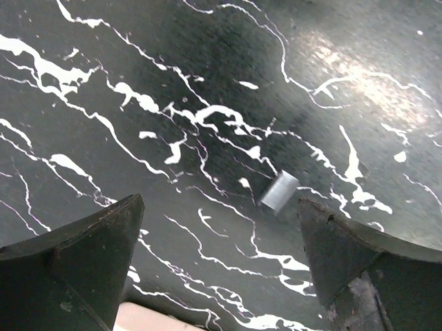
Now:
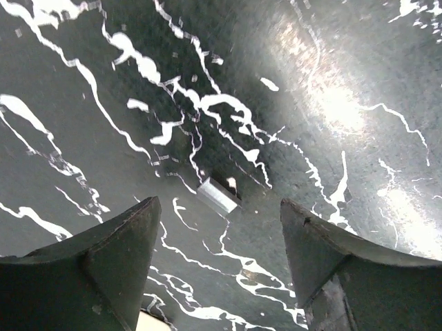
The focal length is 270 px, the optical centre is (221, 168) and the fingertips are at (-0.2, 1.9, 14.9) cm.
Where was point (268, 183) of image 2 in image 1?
[278, 176]
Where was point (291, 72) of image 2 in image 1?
[263, 69]
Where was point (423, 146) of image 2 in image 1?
[425, 98]
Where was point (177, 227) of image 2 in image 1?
[208, 236]
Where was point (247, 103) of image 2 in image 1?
[234, 106]
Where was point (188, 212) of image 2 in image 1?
[214, 220]
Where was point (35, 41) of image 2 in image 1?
[65, 106]
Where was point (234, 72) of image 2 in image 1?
[215, 84]
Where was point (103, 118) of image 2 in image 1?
[124, 152]
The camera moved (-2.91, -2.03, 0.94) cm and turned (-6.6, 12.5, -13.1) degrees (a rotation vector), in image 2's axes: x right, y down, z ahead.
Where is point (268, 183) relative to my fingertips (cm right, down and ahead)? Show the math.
In image 1: (278, 176)
Lens distortion: small
Corrected for the turn = (278, 176) rotated by (6.6, -12.5, 13.1) degrees = (219, 151)
Disparity in x = 219 - 268 = -49 px
Pixels from centre = 219 - 221 = -2 px
Depth = (focal length × move right - pixels from centre × move ahead) / disparity = (270 × (-2.91) - (-2) × 0.94) / (-49) = (-785.7 - (-1.88)) / (-49) = -783.82 / (-49) = 16.0 cm
Right of the camera = (x - centre x) × depth / focal length = (268 - 221) × 16.0 / 270 = 2.8 cm
Down from the camera = (y - centre y) × depth / focal length = (183 - 168) × 16.0 / 270 = 0.9 cm
From the fingertips = (right, down, depth) - fingertips = (2.8, 0.9, 16.0) - (-0.2, 1.9, 14.9) = (3.0, -1.0, 1.1) cm
Between the fingers? maybe
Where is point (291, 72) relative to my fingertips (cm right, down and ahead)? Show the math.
In image 1: (263, 69)
Lens distortion: small
Corrected for the turn = (263, 69) rotated by (6.6, -12.5, 13.1) degrees = (230, 40)
Disparity in x = 230 - 291 = -61 px
Pixels from centre = 230 - 221 = 9 px
Depth = (focal length × move right - pixels from centre × move ahead) / disparity = (270 × (-2.91) - 9 × 0.94) / (-61) = (-785.7 - 8.46) / (-61) = -794.16 / (-61) = 13.0 cm
Right of the camera = (x - centre x) × depth / focal length = (291 - 221) × 13.0 / 270 = 3.4 cm
Down from the camera = (y - centre y) × depth / focal length = (72 - 168) × 13.0 / 270 = -4.6 cm
From the fingertips = (right, down, depth) - fingertips = (3.4, -4.6, 13.0) - (-0.2, 1.9, 14.9) = (3.6, -6.5, -1.9) cm
Between the fingers? no
